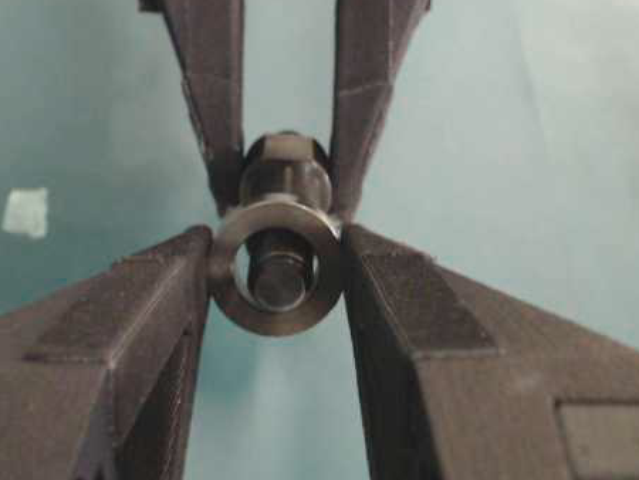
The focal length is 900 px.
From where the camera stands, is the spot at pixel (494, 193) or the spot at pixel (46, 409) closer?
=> spot at pixel (46, 409)
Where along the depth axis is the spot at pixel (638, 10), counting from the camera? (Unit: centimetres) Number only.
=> 39.1
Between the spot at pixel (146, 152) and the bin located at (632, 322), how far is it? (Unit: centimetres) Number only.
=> Not found
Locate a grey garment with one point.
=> Not in the image
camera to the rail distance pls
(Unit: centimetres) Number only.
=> Not in view
